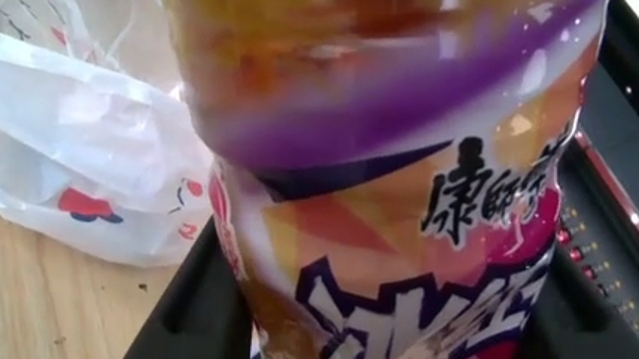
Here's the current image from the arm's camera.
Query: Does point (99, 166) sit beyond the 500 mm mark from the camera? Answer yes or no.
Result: No
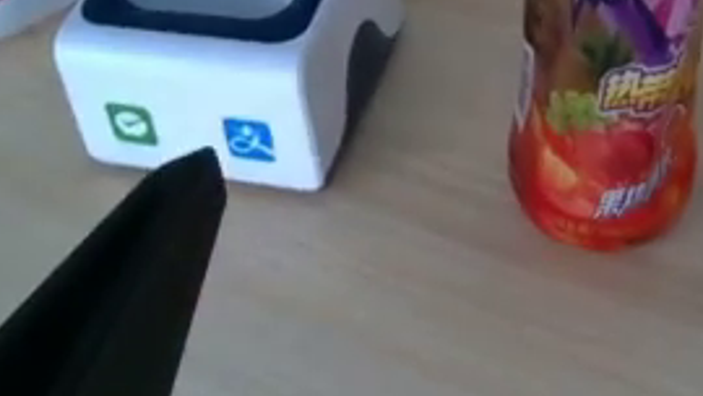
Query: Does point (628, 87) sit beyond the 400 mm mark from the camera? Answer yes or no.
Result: No
